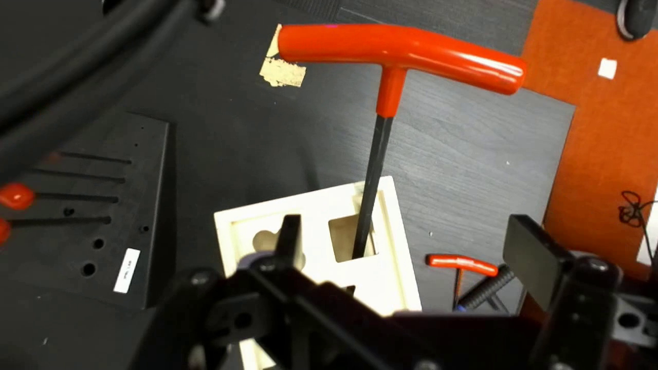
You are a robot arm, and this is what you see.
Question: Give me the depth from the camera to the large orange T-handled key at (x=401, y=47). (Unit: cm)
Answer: 18.6 cm

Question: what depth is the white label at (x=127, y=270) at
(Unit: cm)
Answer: 36.9 cm

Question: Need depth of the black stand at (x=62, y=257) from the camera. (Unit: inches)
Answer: 14.5 in

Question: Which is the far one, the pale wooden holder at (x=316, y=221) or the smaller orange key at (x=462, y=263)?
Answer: the smaller orange key

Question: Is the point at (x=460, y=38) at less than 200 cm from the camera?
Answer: yep

